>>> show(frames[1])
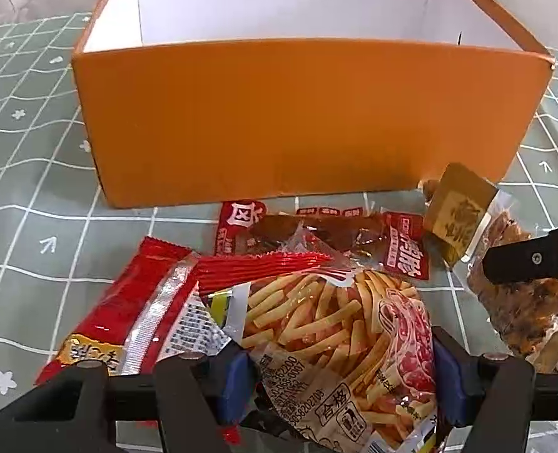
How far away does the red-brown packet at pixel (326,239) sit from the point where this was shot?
Measured from the camera, the red-brown packet at pixel (326,239) is 262 millimetres away.

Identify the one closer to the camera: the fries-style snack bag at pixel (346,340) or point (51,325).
Between the fries-style snack bag at pixel (346,340) and point (51,325), the lens is nearest to the fries-style snack bag at pixel (346,340).

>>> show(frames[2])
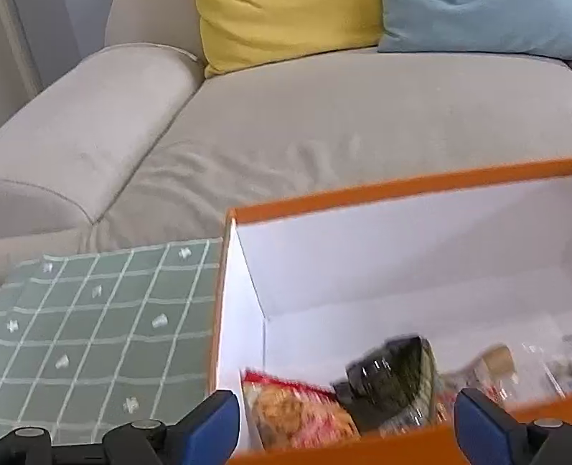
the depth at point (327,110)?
By my estimate, point (327,110) is 759 millimetres from the camera.

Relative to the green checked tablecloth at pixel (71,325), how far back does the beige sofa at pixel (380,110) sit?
Behind the green checked tablecloth at pixel (71,325), at a greater camera distance, sits the beige sofa at pixel (380,110), by 222 millimetres.

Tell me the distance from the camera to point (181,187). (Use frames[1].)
The camera is separated from point (181,187) by 289 millimetres.

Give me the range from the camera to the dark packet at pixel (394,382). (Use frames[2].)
The z-distance from the camera to the dark packet at pixel (394,382) is 321 millimetres.

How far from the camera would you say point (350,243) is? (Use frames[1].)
The distance from the camera to point (350,243) is 258 millimetres.

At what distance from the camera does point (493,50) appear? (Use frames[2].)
The depth of point (493,50) is 848 millimetres.

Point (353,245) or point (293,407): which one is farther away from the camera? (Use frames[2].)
Of point (353,245) and point (293,407), the camera is farther from point (353,245).

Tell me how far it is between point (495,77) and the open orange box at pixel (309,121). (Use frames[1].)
Measured point to point, point (495,77) and the open orange box at pixel (309,121) are 116 millimetres apart.

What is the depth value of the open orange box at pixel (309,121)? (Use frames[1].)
The open orange box at pixel (309,121) appears at a camera distance of 262 millimetres.

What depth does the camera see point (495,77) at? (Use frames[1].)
The image puts point (495,77) at a depth of 249 millimetres.

